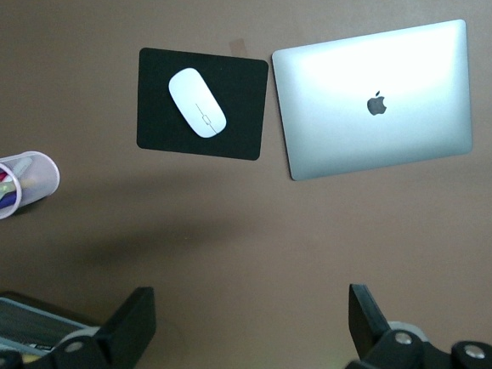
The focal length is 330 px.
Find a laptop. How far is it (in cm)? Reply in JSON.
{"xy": [378, 100], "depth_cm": 52.6}
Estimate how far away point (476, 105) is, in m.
0.533
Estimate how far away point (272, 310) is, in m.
0.608
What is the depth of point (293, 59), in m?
0.513
